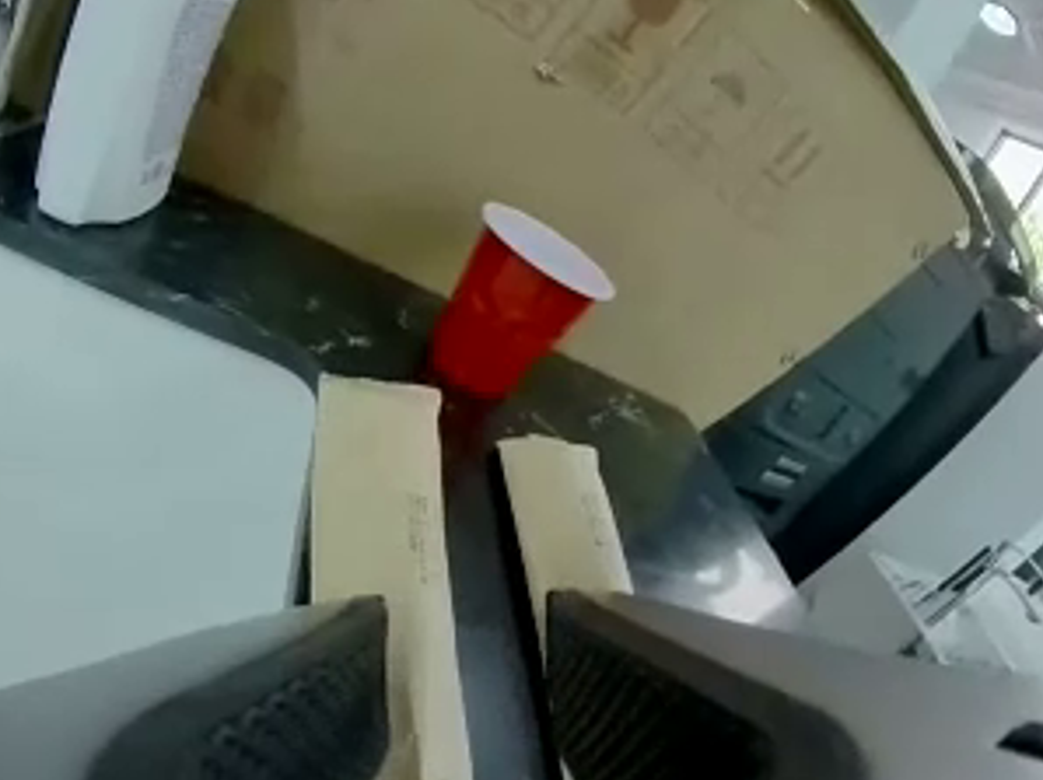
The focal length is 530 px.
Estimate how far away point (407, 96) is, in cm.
25.9
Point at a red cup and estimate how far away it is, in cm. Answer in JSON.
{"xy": [516, 309], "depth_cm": 23.2}
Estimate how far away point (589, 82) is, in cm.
25.0
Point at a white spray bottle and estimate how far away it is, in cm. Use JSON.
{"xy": [131, 40], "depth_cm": 17.0}
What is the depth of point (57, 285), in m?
0.169
